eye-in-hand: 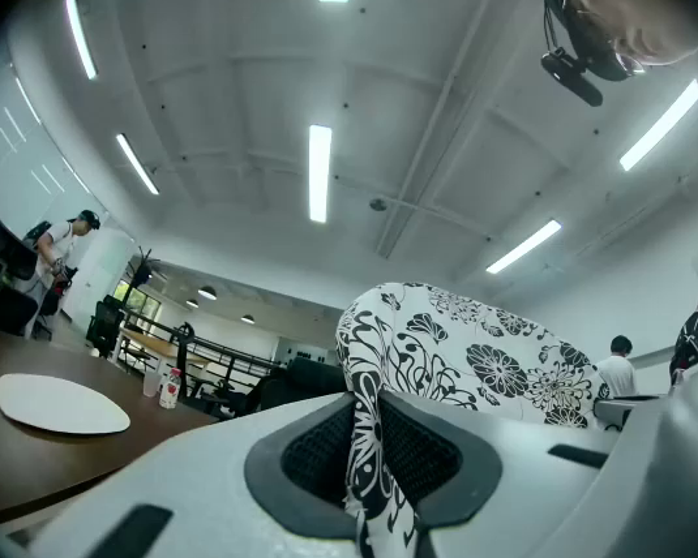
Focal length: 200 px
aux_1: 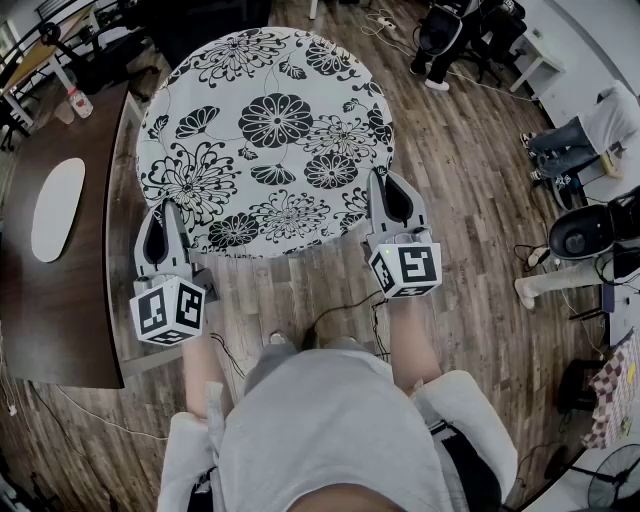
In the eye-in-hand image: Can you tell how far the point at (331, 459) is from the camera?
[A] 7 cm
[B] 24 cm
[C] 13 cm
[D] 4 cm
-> A
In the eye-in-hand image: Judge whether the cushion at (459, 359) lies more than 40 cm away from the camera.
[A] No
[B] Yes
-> A
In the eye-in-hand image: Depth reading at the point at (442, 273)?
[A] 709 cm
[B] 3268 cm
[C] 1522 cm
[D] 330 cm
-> D
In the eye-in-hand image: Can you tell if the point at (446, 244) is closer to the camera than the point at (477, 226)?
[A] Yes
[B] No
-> B
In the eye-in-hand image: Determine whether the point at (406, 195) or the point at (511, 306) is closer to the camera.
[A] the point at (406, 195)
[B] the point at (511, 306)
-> A
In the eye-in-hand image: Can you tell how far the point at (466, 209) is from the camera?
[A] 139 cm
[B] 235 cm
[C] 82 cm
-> B
